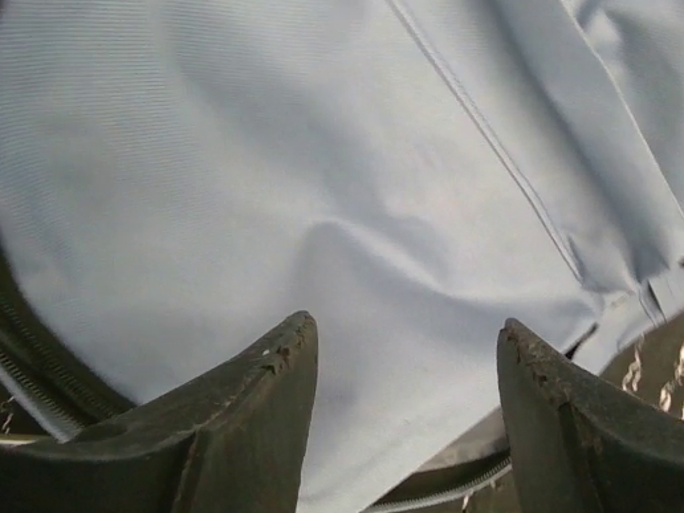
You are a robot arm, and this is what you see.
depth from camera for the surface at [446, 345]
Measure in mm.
236 millimeters, roughly.
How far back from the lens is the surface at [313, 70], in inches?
7.7 inches from the camera.
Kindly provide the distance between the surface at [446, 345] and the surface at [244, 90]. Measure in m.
Estimated: 0.126 meters.
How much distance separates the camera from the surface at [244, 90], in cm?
About 19.7 centimeters from the camera.
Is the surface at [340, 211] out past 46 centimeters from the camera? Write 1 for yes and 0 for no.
0
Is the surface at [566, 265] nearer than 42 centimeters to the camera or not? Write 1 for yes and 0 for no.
1
